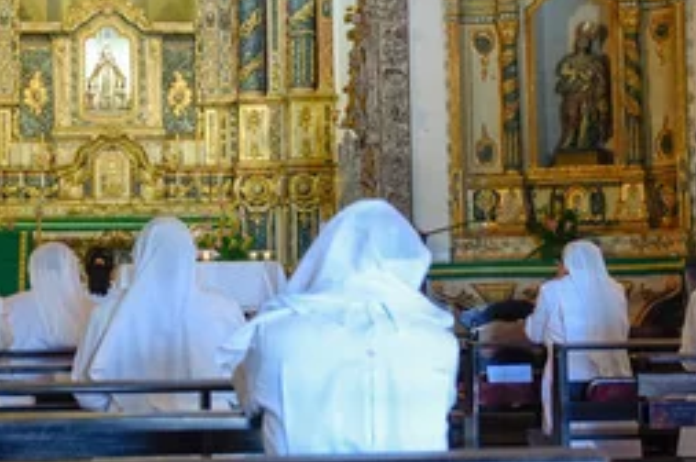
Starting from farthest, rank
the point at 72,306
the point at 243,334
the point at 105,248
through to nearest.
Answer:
the point at 105,248 → the point at 72,306 → the point at 243,334

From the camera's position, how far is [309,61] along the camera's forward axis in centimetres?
1879

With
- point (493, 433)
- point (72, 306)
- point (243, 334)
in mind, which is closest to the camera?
point (243, 334)

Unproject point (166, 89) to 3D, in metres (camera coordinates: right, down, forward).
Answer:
(-2.24, -1.75, 19.09)

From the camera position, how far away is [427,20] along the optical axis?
1501cm

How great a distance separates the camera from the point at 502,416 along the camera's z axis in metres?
11.0

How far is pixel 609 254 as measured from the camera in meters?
14.9

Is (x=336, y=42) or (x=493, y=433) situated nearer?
(x=493, y=433)

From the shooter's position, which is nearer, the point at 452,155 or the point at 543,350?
the point at 543,350

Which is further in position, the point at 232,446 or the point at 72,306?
the point at 72,306

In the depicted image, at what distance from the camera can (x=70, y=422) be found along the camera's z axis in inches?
160

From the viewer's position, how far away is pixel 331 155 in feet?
60.7

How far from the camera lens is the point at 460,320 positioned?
1225 cm

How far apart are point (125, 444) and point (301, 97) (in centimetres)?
1419

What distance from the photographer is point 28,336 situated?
355 inches

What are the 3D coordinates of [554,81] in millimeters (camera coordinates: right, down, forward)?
(2024, -1480, 15518)

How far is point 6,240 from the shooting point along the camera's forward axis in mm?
16187

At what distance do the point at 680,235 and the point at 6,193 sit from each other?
8013 mm

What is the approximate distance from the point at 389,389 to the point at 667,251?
1135cm

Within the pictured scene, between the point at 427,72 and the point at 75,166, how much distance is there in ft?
17.6

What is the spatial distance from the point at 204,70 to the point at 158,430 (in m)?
14.9

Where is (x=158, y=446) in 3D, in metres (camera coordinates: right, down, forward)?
(-0.56, 0.64, 4.58)

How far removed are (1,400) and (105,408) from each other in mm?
1629
